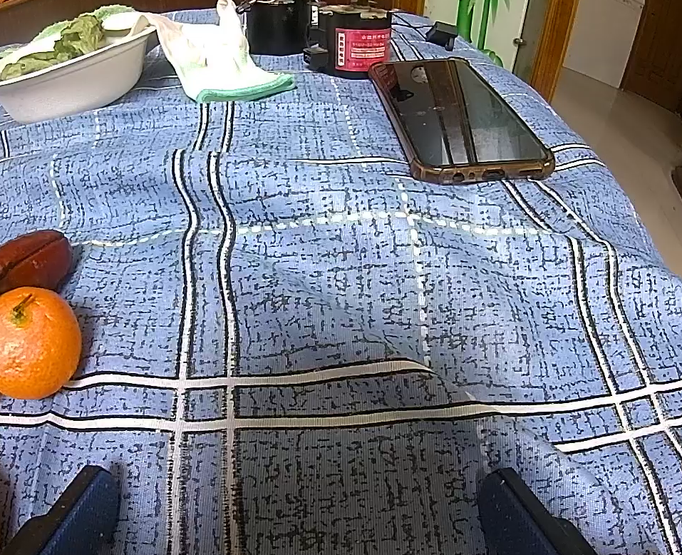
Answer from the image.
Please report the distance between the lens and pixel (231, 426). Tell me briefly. Pixel (231, 426) sits 11.6 cm from the camera.
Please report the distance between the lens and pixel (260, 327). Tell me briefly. Pixel (260, 327) sits 13.9 cm from the camera.
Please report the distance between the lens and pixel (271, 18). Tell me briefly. Pixel (271, 18) sits 32.5 cm from the camera.
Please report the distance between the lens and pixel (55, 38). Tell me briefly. Pixel (55, 38) sits 28.7 cm from the camera.
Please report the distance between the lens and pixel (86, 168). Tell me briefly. Pixel (86, 168) sits 17.5 cm from the camera.
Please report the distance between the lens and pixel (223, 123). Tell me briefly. Pixel (223, 123) sits 24.4 cm from the camera.
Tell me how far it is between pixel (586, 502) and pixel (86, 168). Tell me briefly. Pixel (86, 168) lies at a distance from pixel (586, 502) of about 23.3 cm.
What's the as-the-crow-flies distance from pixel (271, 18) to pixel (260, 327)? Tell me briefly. Pixel (271, 18) and pixel (260, 327) are 30.4 cm apart.
